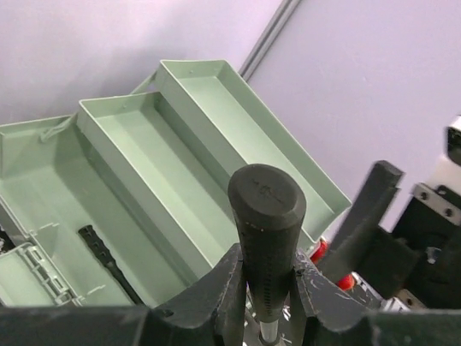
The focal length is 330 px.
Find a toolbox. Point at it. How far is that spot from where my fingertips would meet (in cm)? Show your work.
Where the fingertips would meet: pixel (267, 252), depth ≈ 14.9 cm
Toolbox: pixel (111, 188), depth ≈ 60.6 cm
Ahead = object depth - fingertip depth = 60.6 - 14.9 = 45.7 cm
Right of the fingertips ≈ -29.0 cm
Down from the fingertips ≈ -5.6 cm
Distance = √(ahead² + right² + down²) = √(45.7² + (-29.0)² + (-5.6)²) = 54.4 cm
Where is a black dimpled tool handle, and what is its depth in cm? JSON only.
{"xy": [267, 199], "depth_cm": 8.4}
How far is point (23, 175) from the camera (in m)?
0.533
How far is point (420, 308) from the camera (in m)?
0.250
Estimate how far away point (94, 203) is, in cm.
57.8
